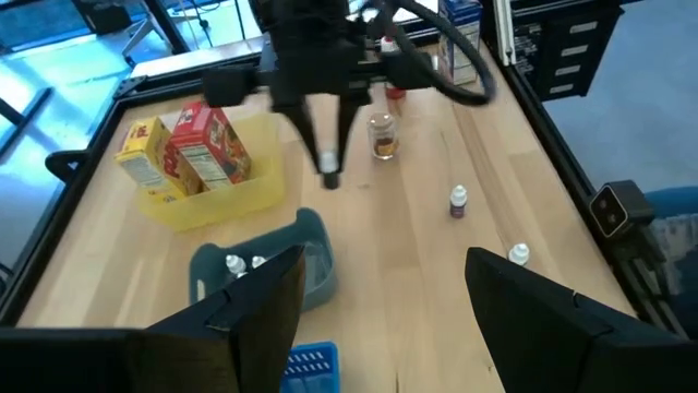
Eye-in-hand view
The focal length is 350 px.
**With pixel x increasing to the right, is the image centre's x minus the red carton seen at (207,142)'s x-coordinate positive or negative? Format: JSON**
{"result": "positive"}

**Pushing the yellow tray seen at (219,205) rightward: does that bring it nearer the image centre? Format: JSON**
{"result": "yes"}

